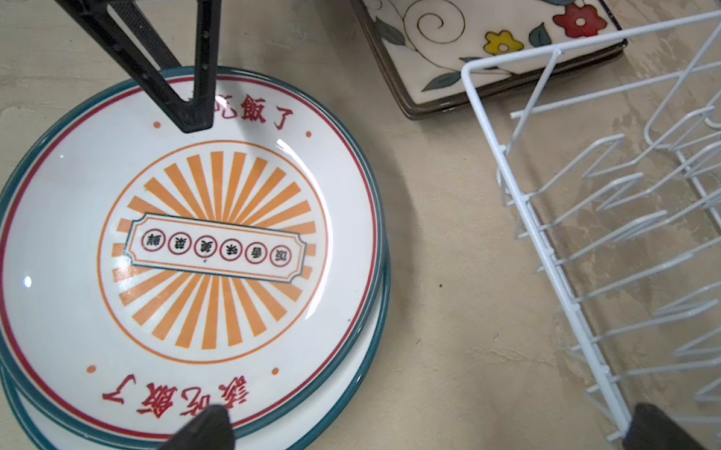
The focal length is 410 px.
I'm trying to figure out if pixel (547, 25) or pixel (138, 72) is closer to the camera. Which?
Answer:
pixel (138, 72)
So how far away from us is pixel (83, 233) in this picture?
Answer:
270 millimetres
From the camera, how far is pixel (251, 312)?
Answer:
269 millimetres
Which one is closer up, pixel (328, 131) or pixel (609, 28)?
Answer:
pixel (328, 131)
What's the distance from my viewpoint to the top round plate near (184, 244)?
Answer:
280 millimetres
